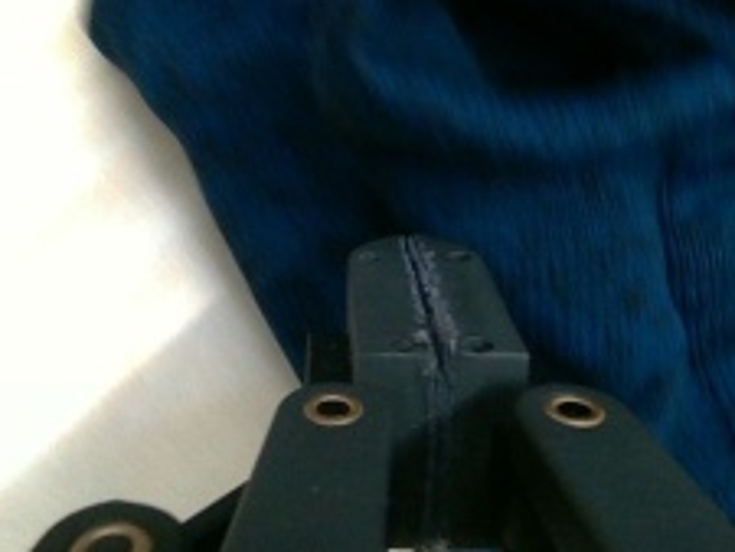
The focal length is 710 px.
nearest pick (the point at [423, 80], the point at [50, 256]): The point at [423, 80].
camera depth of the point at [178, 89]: 0.113 m.
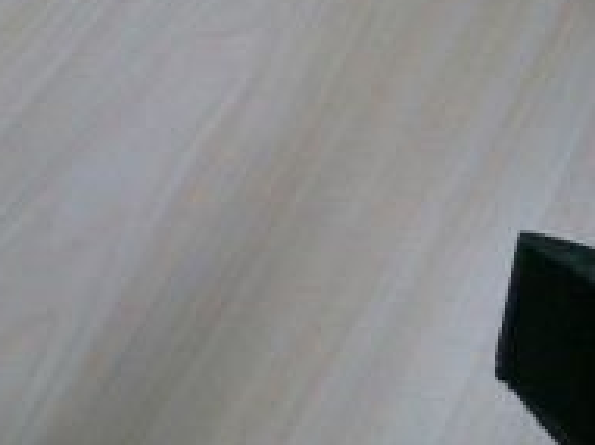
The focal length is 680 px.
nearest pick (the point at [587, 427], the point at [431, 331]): The point at [587, 427].
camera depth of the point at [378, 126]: 0.263 m.
